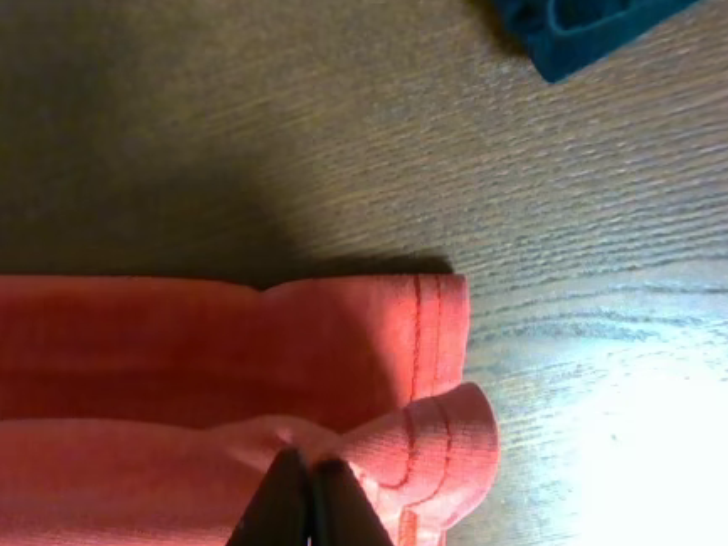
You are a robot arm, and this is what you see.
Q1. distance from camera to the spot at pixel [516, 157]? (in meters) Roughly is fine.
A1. 0.17 m

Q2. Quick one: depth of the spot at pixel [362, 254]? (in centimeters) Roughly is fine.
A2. 17 cm

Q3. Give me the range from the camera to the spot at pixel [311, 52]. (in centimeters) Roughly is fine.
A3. 16 cm

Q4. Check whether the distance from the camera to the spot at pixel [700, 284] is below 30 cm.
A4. yes

